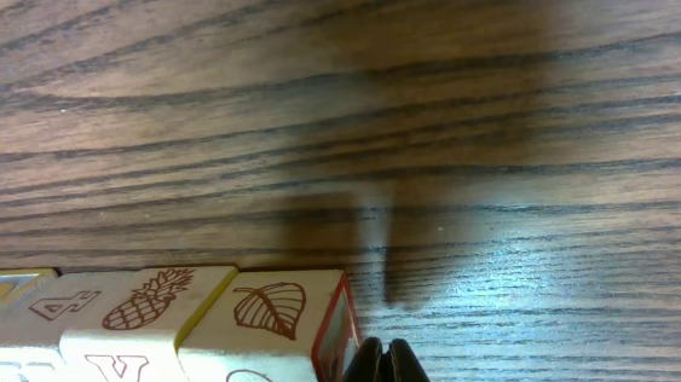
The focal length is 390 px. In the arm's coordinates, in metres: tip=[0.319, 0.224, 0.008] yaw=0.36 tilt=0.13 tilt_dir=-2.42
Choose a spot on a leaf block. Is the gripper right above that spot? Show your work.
Leaf block: at (277, 317)
Spot straight below the gripper: (389, 318)
Gap right in the image ≈ -0.024 m
Gap up in the image ≈ 0.014 m
Image right, in the arm's axes = (cos(yaw), sin(yaw)) = (cos(0.36), sin(0.36)) = (0.936, 0.352)
Image up, in the arm's axes = (-sin(yaw), cos(yaw)) = (-0.352, 0.936)
Move = gap right × image right + gap up × image up = -0.024 × (0.936, 0.352) + 0.014 × (-0.352, 0.936) = (-0.027, 0.005) m
New position = tip + move = (0.319, 0.224) + (-0.027, 0.005) = (0.292, 0.229) m
Length of the move = √((-0.027)² + 0.005²) = 0.027 m
Lined up (within 0.02 m)? 0.027 ≥ 0.02, so no
